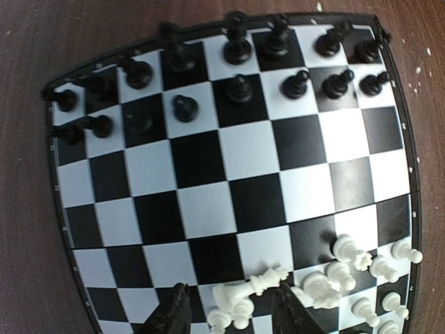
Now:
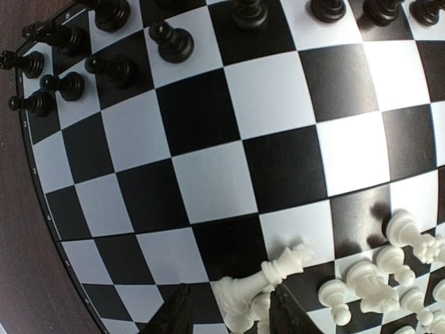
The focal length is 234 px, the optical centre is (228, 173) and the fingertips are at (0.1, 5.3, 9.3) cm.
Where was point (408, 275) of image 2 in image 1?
[349, 280]
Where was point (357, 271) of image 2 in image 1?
[311, 279]
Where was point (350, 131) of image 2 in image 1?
[304, 177]
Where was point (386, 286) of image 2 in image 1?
[333, 289]
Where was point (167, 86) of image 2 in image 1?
[178, 138]
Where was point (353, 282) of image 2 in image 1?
[308, 288]
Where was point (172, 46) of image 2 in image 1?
[185, 112]
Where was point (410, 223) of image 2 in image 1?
[350, 243]
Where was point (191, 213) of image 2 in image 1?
[188, 231]
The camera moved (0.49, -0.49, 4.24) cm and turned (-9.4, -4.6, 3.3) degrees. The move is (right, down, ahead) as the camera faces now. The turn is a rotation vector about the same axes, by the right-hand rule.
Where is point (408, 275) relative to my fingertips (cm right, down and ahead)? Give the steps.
In image 1: (349, 280)
Lens distortion: too large to triangulate
Depth by eye ≈ 7.5 cm
Right of the camera ≈ 7.8 cm
Down from the camera ≈ 4.4 cm
From the fingertips = (right, down, depth) - fingertips = (7.8, 4.4, 7.5) - (0.1, 5.3, 9.3) = (7.7, -0.9, -1.8) cm
Would closing now pinch that exact spot? no
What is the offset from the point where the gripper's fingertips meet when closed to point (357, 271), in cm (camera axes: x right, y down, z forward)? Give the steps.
In image 1: (311, 279)
Lens distortion: noticeable, but triangulation still works here
Without the rotation = (311, 279) rotated by (9.4, 4.6, -3.3) degrees = (332, 233)
Parallax in y = 233 - 271 = -38 px
Pixels from centre = 233 - 173 = 60 px
Depth = (focal length × move down - pixels from centre × move ahead) / parallax = (234 × (-0.49) - 60 × 4.24) / (-38) = (-114.66 - 254.4) / (-38) = -369.06 / (-38) = 9.7 cm
Right of the camera ≈ 6.4 cm
Down from the camera ≈ 4.8 cm
From the fingertips = (right, down, depth) - fingertips = (6.4, 4.8, 9.7) - (0.1, 5.3, 9.3) = (6.3, -0.5, 0.4) cm
Would closing now pinch that exact spot? no
